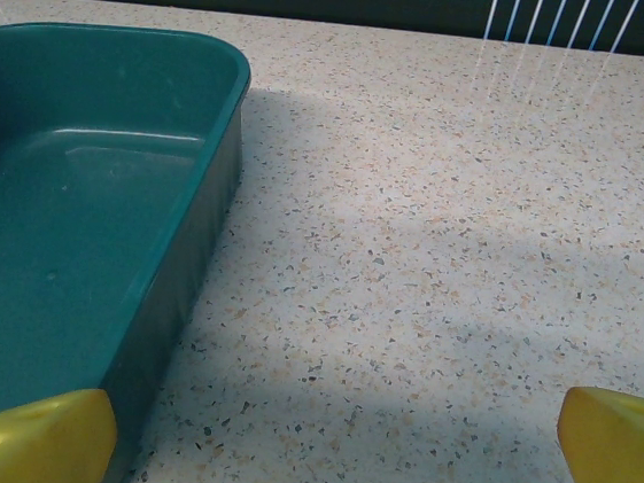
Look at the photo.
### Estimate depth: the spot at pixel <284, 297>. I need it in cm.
Approximately 20.4 centimetres

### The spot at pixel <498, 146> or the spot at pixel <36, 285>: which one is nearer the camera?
The spot at pixel <36, 285>

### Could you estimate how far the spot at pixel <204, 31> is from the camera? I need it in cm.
Approximately 39.7 centimetres

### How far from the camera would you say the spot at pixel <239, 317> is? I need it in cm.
Approximately 19.7 centimetres

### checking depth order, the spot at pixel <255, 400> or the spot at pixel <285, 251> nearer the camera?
The spot at pixel <255, 400>

